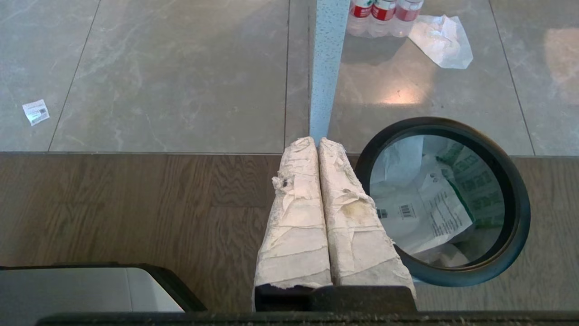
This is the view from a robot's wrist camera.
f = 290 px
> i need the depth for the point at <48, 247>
about 0.649 meters
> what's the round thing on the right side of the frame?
trash bin with a dark rim
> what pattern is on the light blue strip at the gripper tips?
small speckles
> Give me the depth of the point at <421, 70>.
about 0.793 meters
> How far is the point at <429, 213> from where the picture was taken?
about 0.418 meters
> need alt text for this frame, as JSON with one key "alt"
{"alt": "Tape-wrapped gripper fingers at a pale blue strip, above a wood and grey tile floor with a trash bin to the right"}
